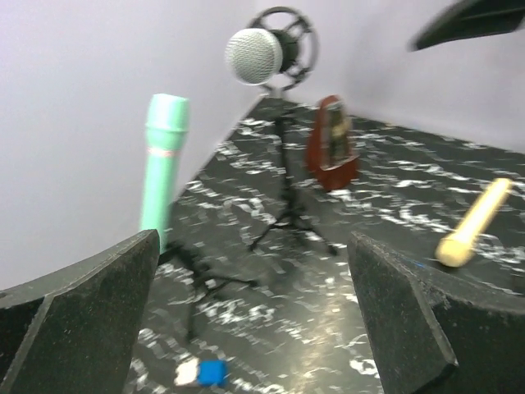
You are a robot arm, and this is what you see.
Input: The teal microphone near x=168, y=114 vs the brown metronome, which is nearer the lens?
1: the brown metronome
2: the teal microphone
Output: 2
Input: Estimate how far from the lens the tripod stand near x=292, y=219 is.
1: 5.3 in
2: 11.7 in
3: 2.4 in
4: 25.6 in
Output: 4
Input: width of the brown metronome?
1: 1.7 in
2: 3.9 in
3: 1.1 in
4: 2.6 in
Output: 2
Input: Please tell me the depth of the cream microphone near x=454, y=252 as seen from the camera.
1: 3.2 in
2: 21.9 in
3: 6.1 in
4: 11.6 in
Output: 2
